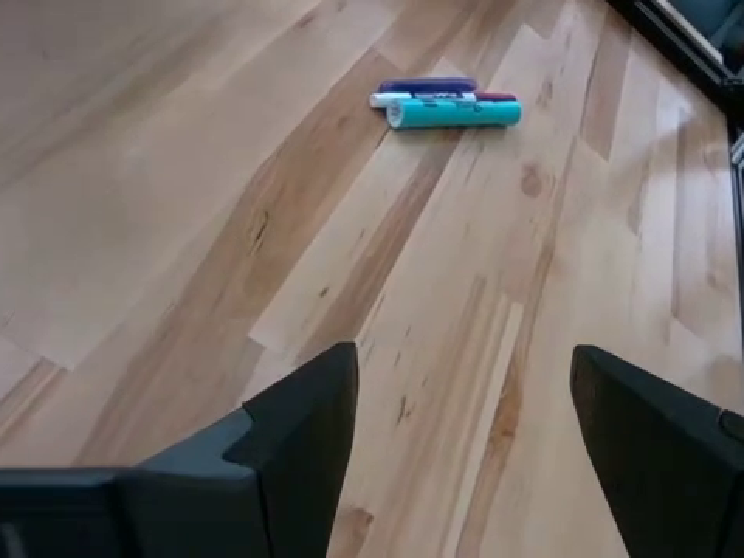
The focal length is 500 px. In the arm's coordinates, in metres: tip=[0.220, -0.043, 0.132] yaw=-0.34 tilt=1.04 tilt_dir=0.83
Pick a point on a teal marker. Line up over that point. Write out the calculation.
Teal marker: at (413, 113)
Going straight down, the gripper lands at: (273, 480)
Offset right in the image ≈ 0.044 m
Offset up in the image ≈ 0.226 m
Image right, in the arm's axes = (cos(yaw), sin(yaw)) = (cos(-0.34), sin(-0.34)) = (0.943, -0.333)
Image up, in the arm's axes = (-sin(yaw), cos(yaw)) = (0.333, 0.943)
Move = offset right × image right + offset up × image up = 0.044 × (0.943, -0.333) + 0.226 × (0.333, 0.943) = (0.117, 0.198) m
Goal = tip + move = (0.220, -0.043) + (0.117, 0.198) = (0.337, 0.155) m
Length of the move = √(0.117² + 0.198²) = 0.230 m
Lined up to begin with (within 0.02 m)? 0.230 ≥ 0.02, so no
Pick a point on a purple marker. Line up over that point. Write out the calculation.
Purple marker: at (427, 84)
Going straight down, the gripper lands at: (273, 480)
Offset right in the image ≈ 0.055 m
Offset up in the image ≈ 0.264 m
Image right, in the arm's axes = (cos(yaw), sin(yaw)) = (cos(-0.34), sin(-0.34)) = (0.943, -0.333)
Image up, in the arm's axes = (-sin(yaw), cos(yaw)) = (0.333, 0.943)
Move = offset right × image right + offset up × image up = 0.055 × (0.943, -0.333) + 0.264 × (0.333, 0.943) = (0.140, 0.231) m
Goal = tip + move = (0.220, -0.043) + (0.140, 0.231) = (0.360, 0.188) m
Length of the move = √(0.140² + 0.231²) = 0.270 m
Lined up to begin with (within 0.02 m)? 0.270 ≥ 0.02, so no
